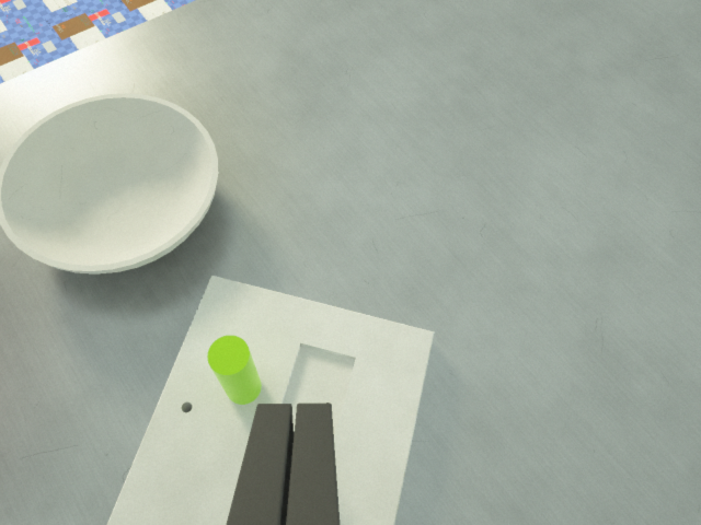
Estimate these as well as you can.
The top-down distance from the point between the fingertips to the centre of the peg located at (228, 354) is 0.054 m.
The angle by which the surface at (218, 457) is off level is 0°.
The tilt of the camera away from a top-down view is 28°.
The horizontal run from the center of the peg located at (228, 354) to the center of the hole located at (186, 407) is 0.026 m.
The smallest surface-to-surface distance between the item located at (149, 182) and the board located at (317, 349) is 0.021 m.
